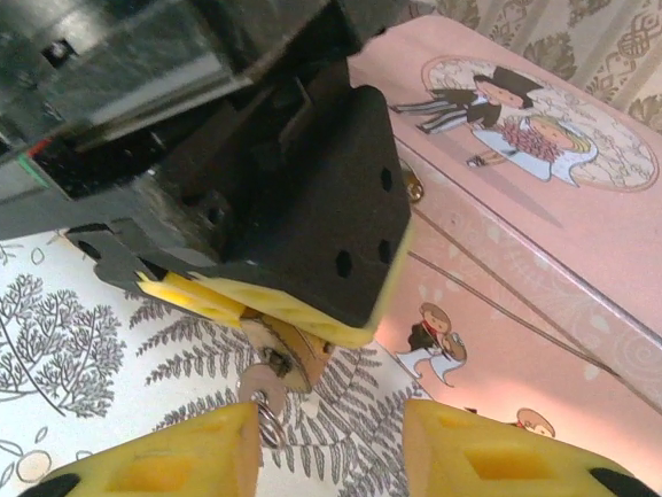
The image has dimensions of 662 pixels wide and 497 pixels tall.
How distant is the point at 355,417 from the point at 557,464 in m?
0.113

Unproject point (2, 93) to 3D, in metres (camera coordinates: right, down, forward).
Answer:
(-0.051, -0.024, 0.068)

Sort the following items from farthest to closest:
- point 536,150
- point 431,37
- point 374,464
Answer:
point 431,37 > point 536,150 > point 374,464

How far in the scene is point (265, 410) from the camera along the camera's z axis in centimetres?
10.9

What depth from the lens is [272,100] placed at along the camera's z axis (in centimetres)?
8.7

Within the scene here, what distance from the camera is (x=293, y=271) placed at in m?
0.078

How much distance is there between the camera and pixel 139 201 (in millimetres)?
66

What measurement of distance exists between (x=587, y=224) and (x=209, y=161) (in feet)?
0.432

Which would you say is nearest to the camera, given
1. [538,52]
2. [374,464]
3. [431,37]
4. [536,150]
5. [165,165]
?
[165,165]

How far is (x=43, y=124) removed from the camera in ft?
0.234

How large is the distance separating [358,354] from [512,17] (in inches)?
21.41

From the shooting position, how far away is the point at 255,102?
0.258 ft

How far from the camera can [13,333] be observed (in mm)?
158

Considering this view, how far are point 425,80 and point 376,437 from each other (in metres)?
0.154

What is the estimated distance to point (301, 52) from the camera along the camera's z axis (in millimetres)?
67

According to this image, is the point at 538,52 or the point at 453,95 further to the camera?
the point at 538,52

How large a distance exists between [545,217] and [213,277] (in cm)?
11.3

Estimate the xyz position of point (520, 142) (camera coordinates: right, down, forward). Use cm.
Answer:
(7.7, -4.3, 18.3)

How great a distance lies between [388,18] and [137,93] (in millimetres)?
40

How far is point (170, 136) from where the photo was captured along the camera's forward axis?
0.069m

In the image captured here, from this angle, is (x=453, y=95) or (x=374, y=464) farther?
(x=453, y=95)

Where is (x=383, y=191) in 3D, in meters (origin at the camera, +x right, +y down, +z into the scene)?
(0.012, -0.013, 0.106)

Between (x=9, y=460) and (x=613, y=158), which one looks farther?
(x=613, y=158)
